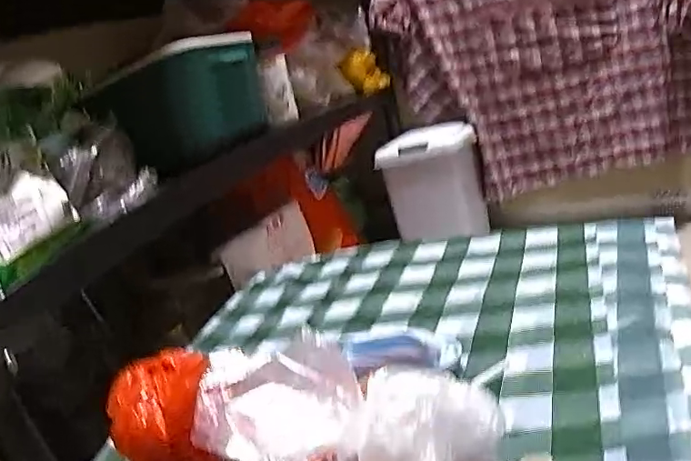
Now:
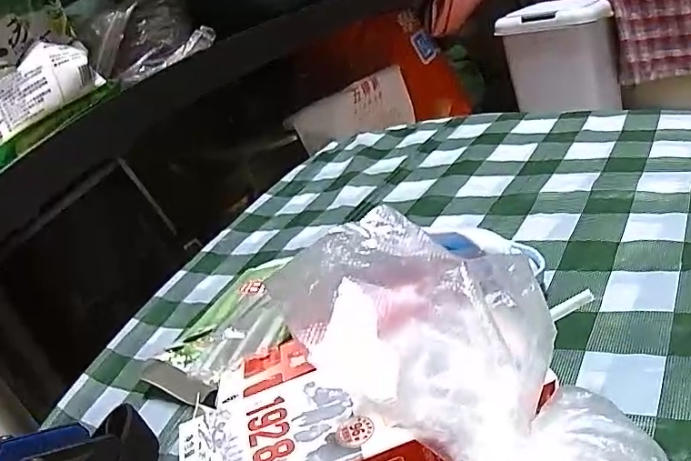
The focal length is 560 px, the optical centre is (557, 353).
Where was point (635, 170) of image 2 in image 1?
[513, 277]
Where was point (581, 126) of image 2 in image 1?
[467, 248]
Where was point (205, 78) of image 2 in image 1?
[156, 220]
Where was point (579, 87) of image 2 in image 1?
[451, 210]
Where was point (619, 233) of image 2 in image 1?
[508, 323]
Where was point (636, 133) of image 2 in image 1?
[510, 249]
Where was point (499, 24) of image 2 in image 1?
[378, 156]
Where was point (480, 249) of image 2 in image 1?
[421, 341]
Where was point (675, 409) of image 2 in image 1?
[562, 422]
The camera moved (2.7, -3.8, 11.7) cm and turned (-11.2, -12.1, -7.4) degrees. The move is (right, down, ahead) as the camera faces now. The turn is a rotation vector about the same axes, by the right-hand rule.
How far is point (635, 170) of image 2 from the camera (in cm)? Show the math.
Match in image 1: (513, 277)
Lens distortion: too large to triangulate
Depth ≈ 35.0 cm
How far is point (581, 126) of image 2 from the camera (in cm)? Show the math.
Match in image 1: (467, 248)
Lens distortion: too large to triangulate
Depth ≈ 43.0 cm
